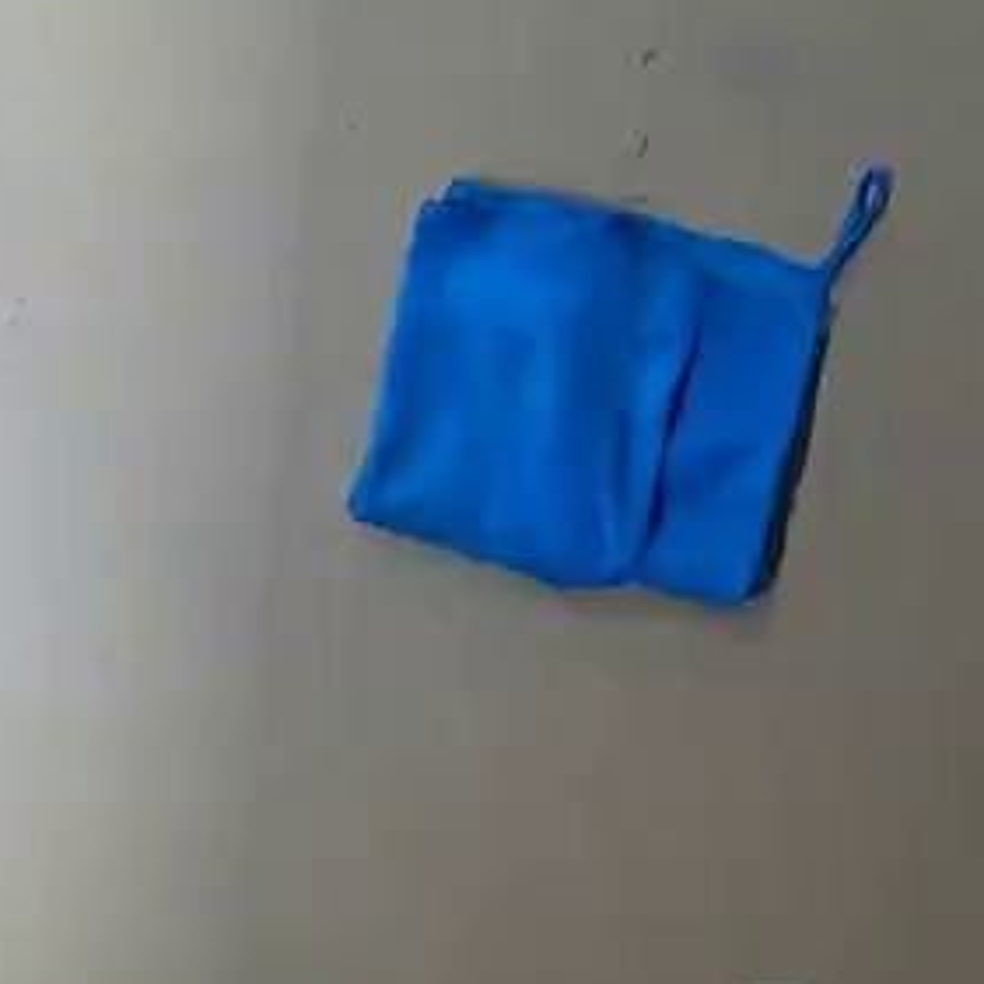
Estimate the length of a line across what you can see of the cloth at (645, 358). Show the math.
Physical span ≈ 16.9 cm
Opposite edges: (401, 300), (810, 398)
Apparent span = √((810 − 401)² + (398 − 300)²) = 421 px
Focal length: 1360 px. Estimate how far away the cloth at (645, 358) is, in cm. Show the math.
Depth = focal length × physical span ÷ apparent span = 1360 × 16.9 ÷ 421 = 54.6 cm
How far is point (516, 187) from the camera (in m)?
0.55
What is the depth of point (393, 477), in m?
0.55
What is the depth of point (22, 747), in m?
0.59
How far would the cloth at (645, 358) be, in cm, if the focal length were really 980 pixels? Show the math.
Depth = focal length × physical span ÷ apparent span = 980 × 16.9 ÷ 421 = 39.3 cm
